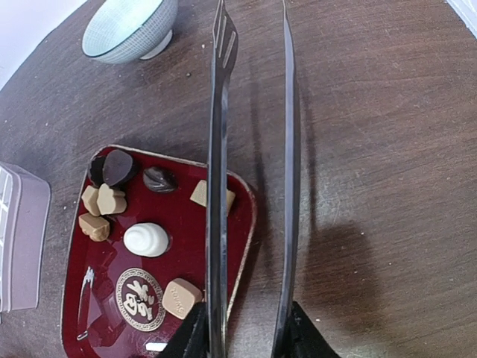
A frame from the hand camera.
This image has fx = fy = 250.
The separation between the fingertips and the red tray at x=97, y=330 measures 20.1 centimetres.
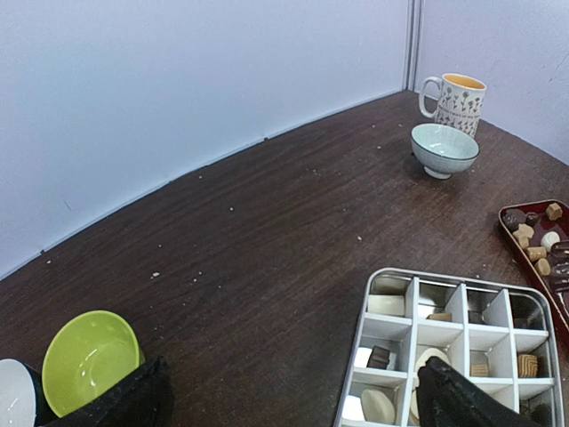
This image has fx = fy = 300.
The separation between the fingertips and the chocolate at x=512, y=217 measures 37.7 centimetres.
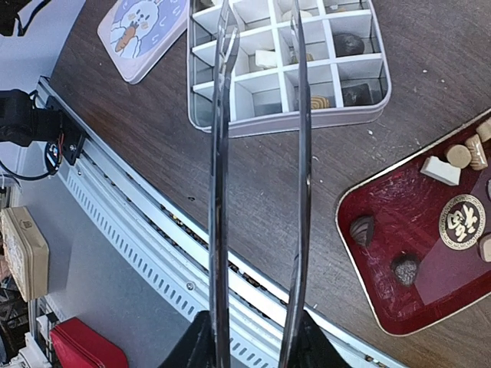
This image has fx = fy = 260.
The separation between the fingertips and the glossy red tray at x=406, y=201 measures 19.7 centimetres.
